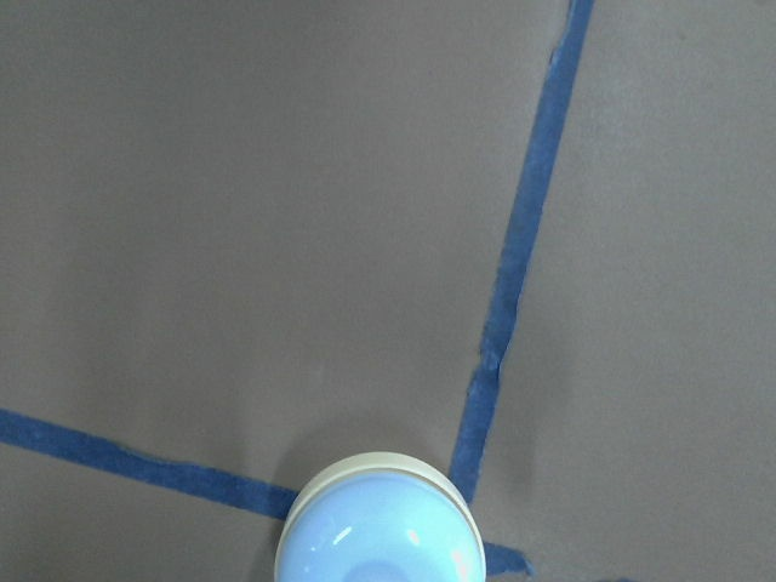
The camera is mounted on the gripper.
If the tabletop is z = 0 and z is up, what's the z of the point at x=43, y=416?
Roughly 0.0 cm

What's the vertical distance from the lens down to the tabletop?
Roughly 18.2 cm

